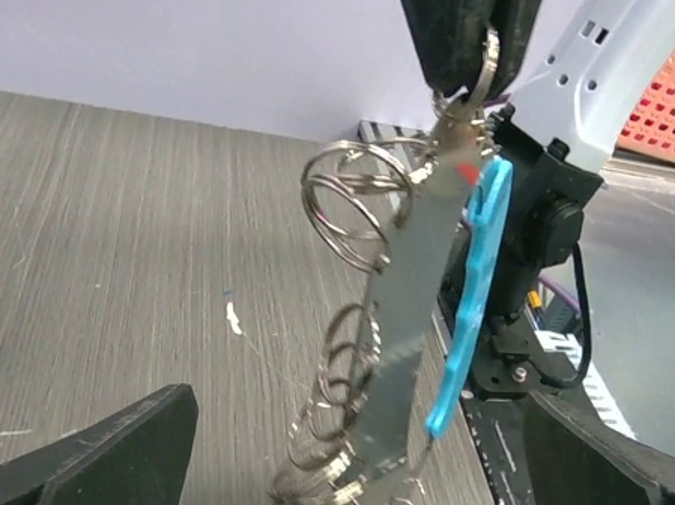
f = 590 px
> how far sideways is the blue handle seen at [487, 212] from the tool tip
right 1.5 inches
